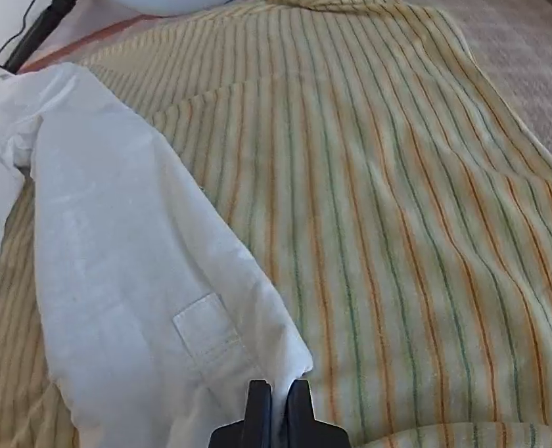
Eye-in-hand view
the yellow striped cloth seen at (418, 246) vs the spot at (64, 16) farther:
The spot at (64, 16)
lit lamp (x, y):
Lit lamp not found
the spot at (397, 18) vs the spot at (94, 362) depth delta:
14.4 cm
